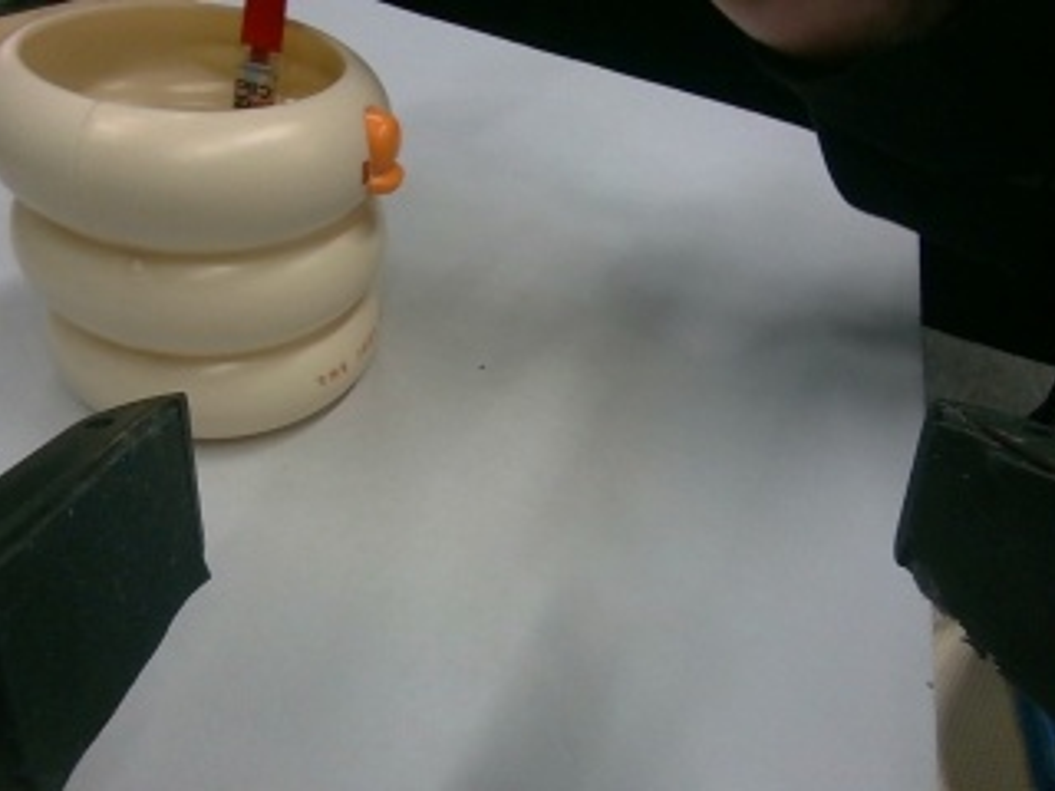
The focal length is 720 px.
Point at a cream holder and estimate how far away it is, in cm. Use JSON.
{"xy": [196, 229], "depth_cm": 16.3}
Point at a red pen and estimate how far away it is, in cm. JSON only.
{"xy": [252, 90], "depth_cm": 20.7}
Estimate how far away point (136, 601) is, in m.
0.071
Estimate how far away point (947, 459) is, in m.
0.079
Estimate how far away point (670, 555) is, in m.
0.212
